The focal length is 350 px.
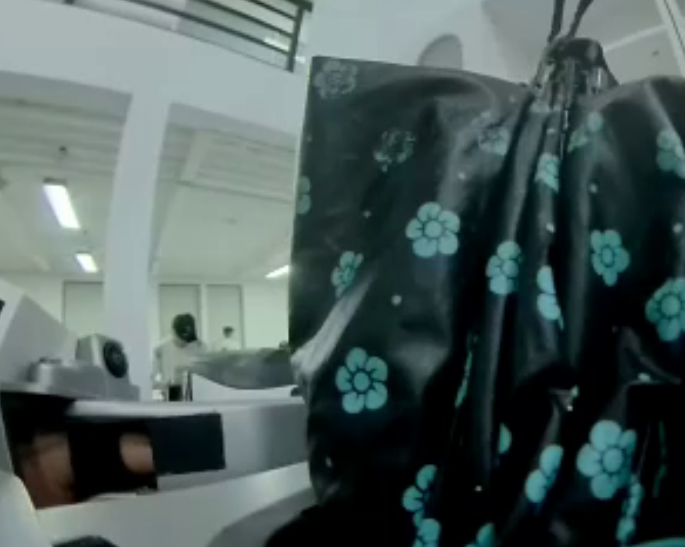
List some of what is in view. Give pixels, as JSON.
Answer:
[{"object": "black floral umbrella", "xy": [564, 285]}]

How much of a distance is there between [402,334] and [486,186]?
0.035 meters

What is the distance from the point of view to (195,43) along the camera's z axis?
2595mm

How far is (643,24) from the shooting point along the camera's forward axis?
1.904 feet

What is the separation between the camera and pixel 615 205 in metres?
0.052

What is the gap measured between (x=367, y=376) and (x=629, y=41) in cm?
83.1

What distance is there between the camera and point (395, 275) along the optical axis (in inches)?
2.67

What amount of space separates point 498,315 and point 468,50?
1036 millimetres

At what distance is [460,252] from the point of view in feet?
0.218

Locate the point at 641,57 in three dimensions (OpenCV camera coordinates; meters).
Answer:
(0.583, -0.484, 0.492)

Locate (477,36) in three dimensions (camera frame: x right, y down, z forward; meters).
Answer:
(0.313, -0.653, 0.810)

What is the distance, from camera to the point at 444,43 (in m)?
0.934

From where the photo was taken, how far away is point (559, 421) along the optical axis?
52mm

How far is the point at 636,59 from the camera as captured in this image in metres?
0.504

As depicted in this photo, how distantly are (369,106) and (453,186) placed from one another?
3.2 cm
